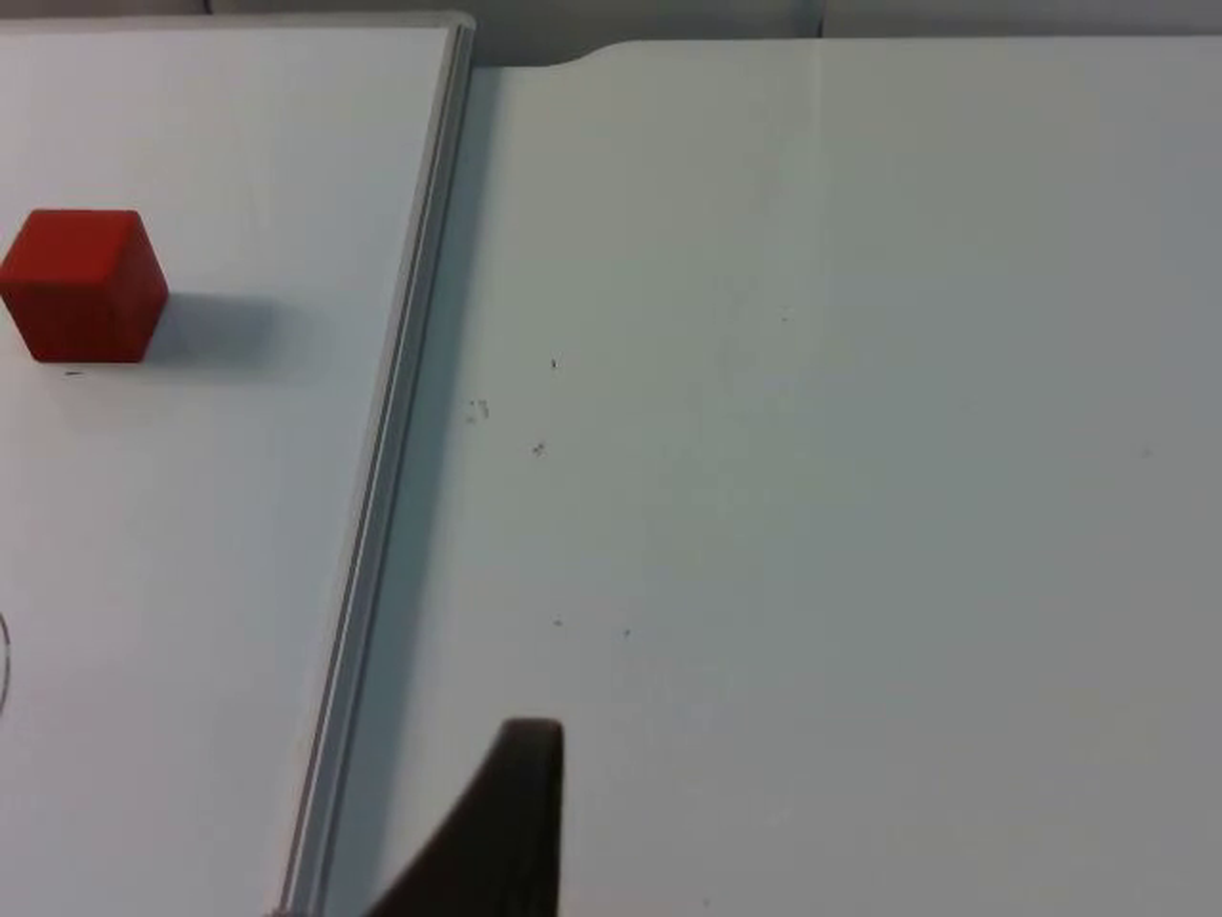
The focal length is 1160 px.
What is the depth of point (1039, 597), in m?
0.454
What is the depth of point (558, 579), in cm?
46.6
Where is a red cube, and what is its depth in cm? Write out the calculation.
Location: (83, 285)
Edges: (84, 211), (84, 362)
Apparent span = 362 − 211 = 151 px
Real span ≈ 6.7 cm
Distance from the camera = focal length × real span ÷ apparent span = 1160 × 6.7 ÷ 151 = 51.5 cm
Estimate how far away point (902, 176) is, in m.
0.632
